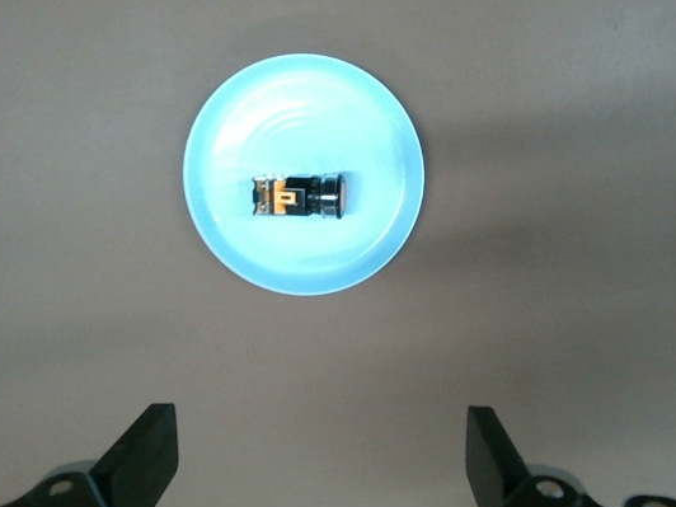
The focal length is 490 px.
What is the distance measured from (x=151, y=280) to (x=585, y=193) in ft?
1.21

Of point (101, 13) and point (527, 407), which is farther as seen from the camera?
point (527, 407)

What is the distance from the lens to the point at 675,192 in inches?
15.48

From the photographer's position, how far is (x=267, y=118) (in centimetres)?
38.4

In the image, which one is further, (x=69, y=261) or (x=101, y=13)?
(x=69, y=261)

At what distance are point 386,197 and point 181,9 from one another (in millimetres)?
212

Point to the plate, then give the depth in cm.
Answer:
[310,97], 37.8 cm

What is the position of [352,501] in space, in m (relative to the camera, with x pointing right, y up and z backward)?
(0.014, -0.236, -0.470)

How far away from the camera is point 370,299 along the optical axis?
1.383ft

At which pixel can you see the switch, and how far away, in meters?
[297,196], 0.362 meters

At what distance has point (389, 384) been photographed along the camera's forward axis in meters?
0.44

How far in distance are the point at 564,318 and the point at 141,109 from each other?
1.285 ft

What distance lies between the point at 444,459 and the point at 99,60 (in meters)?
0.45

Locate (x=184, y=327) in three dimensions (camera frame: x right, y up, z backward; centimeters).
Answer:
(-13.3, -6.4, -43.2)

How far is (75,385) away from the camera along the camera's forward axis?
448 mm

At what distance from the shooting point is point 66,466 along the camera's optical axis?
1.507ft

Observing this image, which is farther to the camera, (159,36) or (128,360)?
(128,360)

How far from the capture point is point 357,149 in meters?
0.39

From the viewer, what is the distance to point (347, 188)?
1.298 ft
